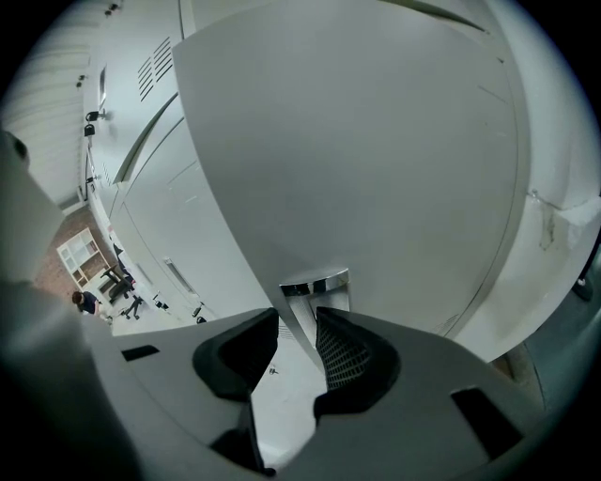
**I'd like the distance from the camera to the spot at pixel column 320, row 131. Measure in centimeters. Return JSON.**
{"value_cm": 10}

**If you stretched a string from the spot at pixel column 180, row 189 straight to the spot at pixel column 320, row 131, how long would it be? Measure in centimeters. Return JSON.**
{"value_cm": 16}

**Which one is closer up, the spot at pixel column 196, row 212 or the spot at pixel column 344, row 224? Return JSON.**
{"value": "spot at pixel column 344, row 224"}

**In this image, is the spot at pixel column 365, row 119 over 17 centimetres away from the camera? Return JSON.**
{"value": false}

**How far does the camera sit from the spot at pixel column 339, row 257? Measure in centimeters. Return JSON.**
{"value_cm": 13}

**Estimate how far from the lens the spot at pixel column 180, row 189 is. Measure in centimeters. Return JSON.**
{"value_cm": 13}

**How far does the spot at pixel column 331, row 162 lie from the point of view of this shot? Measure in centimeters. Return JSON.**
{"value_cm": 10}

